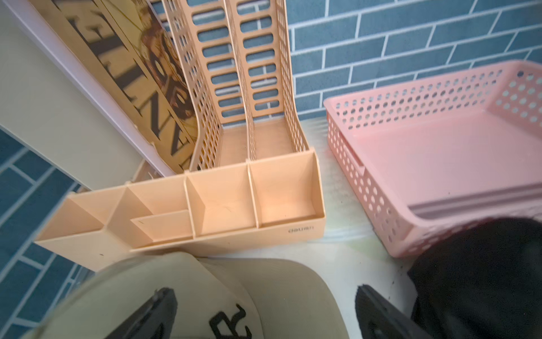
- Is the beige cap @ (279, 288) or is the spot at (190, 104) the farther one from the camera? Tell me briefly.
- The spot at (190, 104), by depth.
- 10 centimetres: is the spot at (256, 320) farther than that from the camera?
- Yes.
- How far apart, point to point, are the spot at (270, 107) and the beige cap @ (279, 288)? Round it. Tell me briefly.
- Roughly 37 centimetres.
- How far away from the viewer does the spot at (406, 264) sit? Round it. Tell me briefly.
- Roughly 22 centimetres from the viewpoint.
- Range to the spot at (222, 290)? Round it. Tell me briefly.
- It's 16 centimetres away.
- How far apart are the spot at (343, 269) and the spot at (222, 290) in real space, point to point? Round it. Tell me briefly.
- 14 centimetres
